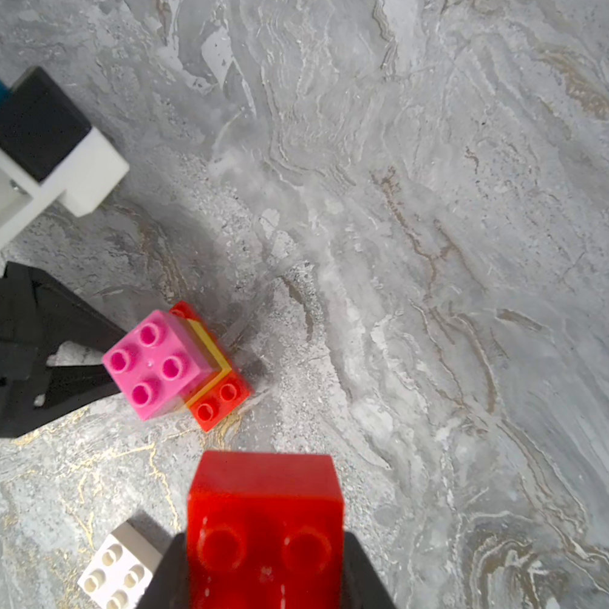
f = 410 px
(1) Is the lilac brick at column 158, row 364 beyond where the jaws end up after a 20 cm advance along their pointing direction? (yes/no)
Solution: no
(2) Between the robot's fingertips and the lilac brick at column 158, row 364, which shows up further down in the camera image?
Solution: the robot's fingertips
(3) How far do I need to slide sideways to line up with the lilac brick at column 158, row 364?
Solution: 2.0 in to the left
